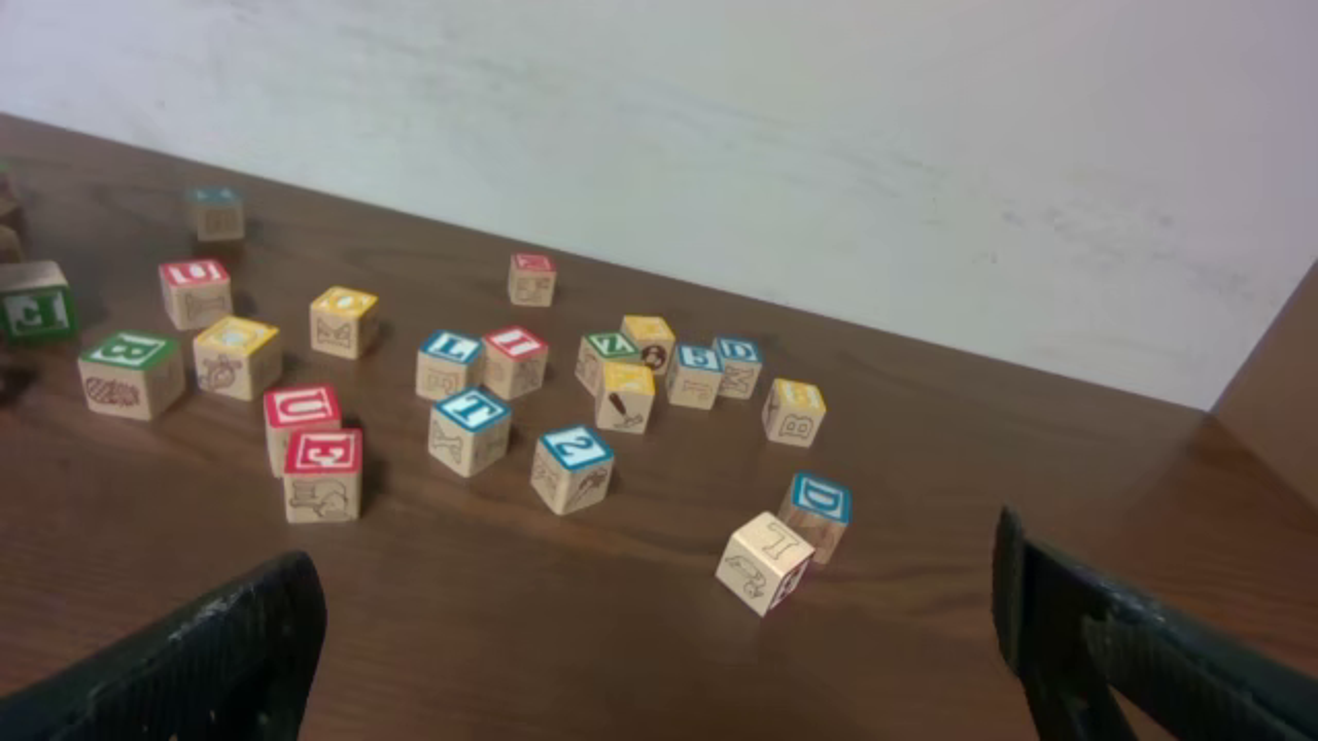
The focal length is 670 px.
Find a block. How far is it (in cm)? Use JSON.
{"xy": [767, 556], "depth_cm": 30.6}
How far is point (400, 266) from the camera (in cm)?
52.5
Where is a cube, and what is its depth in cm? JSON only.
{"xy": [573, 455], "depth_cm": 33.3}
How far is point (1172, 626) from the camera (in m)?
0.069
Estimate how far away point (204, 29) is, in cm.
54.8
